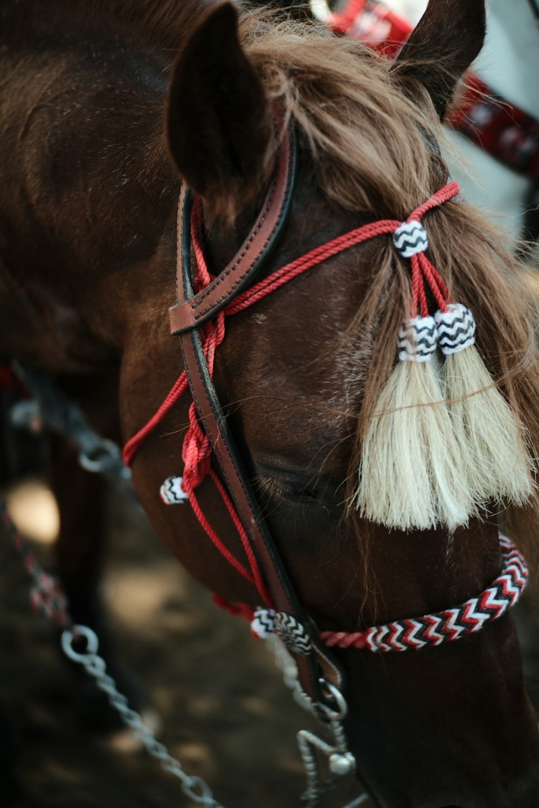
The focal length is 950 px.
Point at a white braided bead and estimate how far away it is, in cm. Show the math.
Position in the image: (455, 328)
Endpoints: (453, 352), (456, 303)
Apparent span = √((456 − 453)² + (352 − 303)²) = 49 px
Actual span ≈ 3.3 cm
Depth = focal length × actual span ÷ apparent span = 950 × 3.3 ÷ 49 = 64.0 cm
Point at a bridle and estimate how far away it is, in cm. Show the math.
Position in the image: (221, 440)
Endpoints: (277, 109), (333, 703)
Apparent span = √((333 − 277)² + (703 − 109)²) = 597 px
Actual span ≈ 42.6 cm
Depth = focal length × actual span ÷ apparent span = 950 × 42.6 ÷ 597 = 67.8 cm
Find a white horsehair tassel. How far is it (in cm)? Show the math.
Position in the image: (412, 454)
Endpoints: (409, 328), (415, 528)
Apparent span = √((415 − 409)² + (528 − 328)²) = 200 px
Actual span ≈ 13.1 cm
Depth = focal length × actual span ÷ apparent span = 950 × 13.1 ÷ 200 = 62.2 cm
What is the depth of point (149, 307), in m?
0.732
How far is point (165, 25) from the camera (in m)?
0.747
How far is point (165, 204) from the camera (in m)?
0.714
